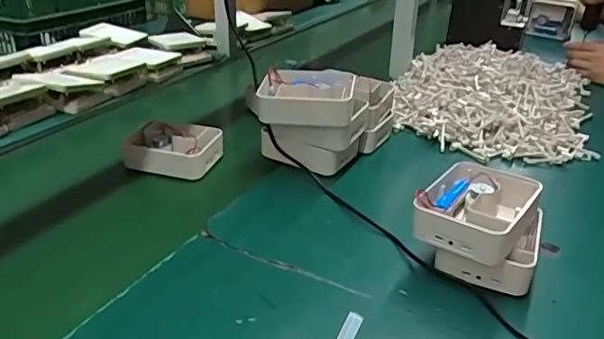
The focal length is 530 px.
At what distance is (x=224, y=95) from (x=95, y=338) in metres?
0.921

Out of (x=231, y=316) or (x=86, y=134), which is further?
(x=86, y=134)

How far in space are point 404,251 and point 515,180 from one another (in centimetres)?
14.2

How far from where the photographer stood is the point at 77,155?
0.978 m

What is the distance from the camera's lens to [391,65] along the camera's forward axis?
3.661 ft

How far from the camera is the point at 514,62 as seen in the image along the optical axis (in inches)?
46.76

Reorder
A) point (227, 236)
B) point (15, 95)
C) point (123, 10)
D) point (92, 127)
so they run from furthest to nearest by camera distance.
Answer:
point (123, 10) > point (92, 127) > point (15, 95) > point (227, 236)

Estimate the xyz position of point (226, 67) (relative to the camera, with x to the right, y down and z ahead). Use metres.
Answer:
(-0.183, -0.249, 1.285)

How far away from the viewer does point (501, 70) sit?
1.134 meters

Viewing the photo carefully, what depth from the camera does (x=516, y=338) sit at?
1.590ft

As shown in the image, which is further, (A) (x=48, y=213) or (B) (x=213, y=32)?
(B) (x=213, y=32)

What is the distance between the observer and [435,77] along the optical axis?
3.510 feet

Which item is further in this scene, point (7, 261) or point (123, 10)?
point (123, 10)

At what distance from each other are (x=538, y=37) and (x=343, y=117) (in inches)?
43.05

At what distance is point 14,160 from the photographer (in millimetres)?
880

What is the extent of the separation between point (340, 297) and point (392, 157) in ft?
1.262

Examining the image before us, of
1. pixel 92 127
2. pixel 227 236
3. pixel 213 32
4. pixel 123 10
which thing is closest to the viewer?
pixel 227 236

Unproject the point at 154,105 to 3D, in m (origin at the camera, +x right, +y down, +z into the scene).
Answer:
(-0.326, -0.143, 1.168)

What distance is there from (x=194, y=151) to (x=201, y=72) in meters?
0.550

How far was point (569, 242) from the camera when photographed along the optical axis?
24.52 inches

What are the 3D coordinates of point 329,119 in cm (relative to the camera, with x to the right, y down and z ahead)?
(3.6, -6.6, 69.7)

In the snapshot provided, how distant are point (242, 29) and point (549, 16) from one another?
0.890m

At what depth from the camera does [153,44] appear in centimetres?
124.2
